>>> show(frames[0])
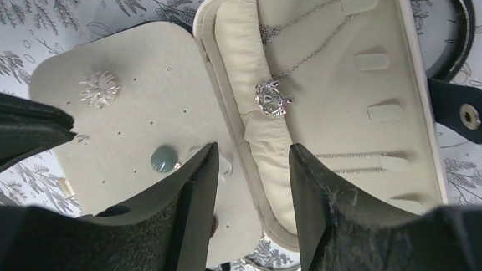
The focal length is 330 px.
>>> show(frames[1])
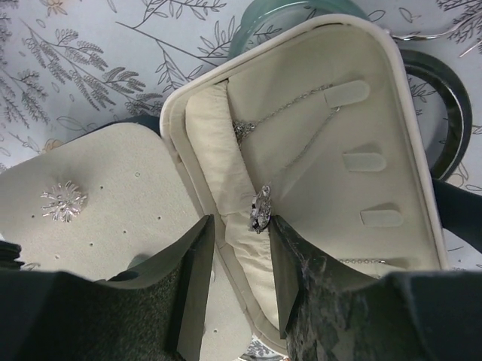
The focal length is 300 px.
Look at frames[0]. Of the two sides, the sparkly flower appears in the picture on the left.
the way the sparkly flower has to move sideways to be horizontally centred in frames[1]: right.
